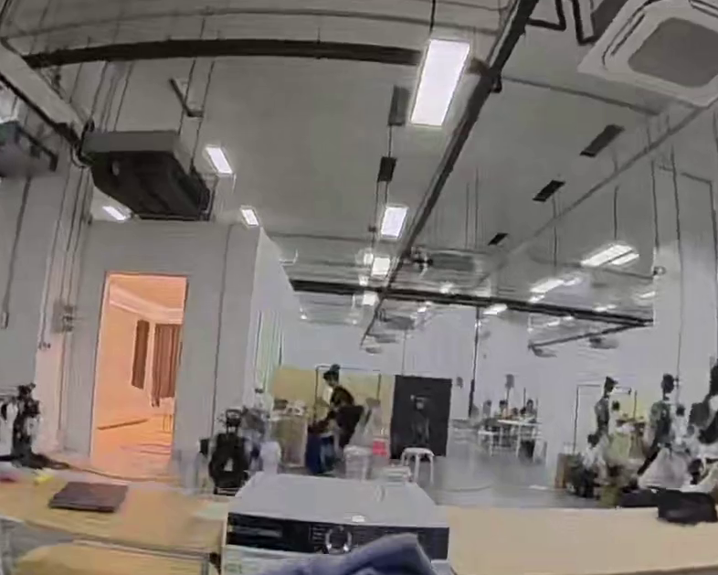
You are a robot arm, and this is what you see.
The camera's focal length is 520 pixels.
1. Now find how far the point at 707,271 is from the point at 603,343. (Unit: m) Leave out the unit.
2.40
2. is the point at 443,312 further away than 4 meters from cam
Yes.
3. Give the depth of the point at 603,343 relative to the camera. (Unit: m) Leave out the unit.
7.82
4. Which one is more in the foreground, the point at 338,526 or the point at 390,297?
point at 338,526
5. How far does the camera sit from the point at 18,539 in m? Leave out the unit.
2.61
6. What's the 3D distance the point at 390,297 to the point at 338,526 in m? Leave out the unit.
7.41
7. Estimate the camera's range to the point at 707,271. (Unit: m) Leave out the unit.
5.79
